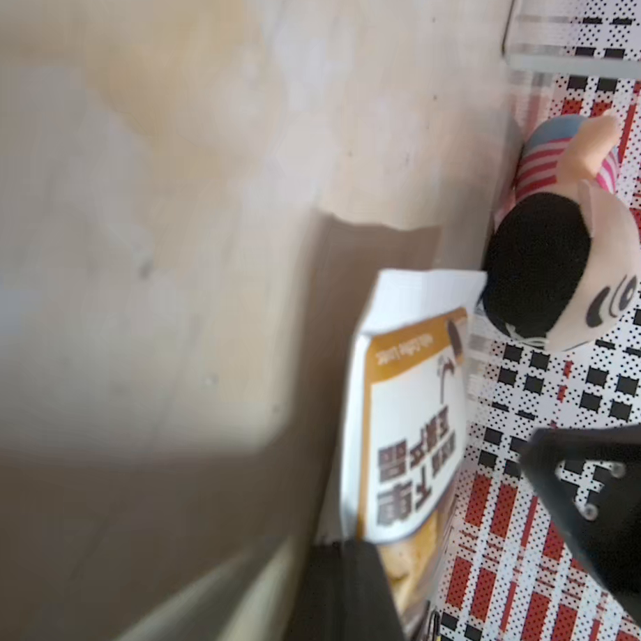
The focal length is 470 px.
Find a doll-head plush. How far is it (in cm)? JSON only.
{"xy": [562, 252], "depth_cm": 28.5}
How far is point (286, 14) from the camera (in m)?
0.061
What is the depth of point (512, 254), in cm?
30.6
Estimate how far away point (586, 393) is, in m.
0.597
